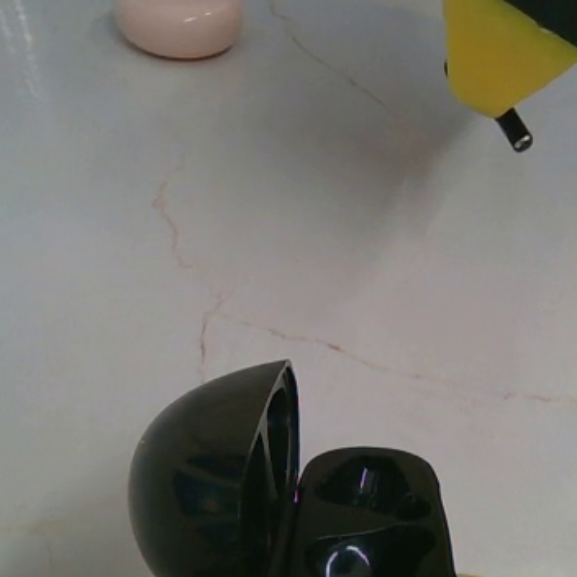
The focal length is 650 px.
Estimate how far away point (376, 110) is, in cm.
24.8
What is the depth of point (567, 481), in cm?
15.7
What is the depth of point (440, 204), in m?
0.218
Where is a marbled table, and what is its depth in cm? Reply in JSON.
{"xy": [571, 312], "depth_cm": 19.4}
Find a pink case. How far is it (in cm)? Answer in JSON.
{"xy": [177, 15], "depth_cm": 24.0}
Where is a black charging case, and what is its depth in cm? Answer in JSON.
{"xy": [364, 558], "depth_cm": 7.8}
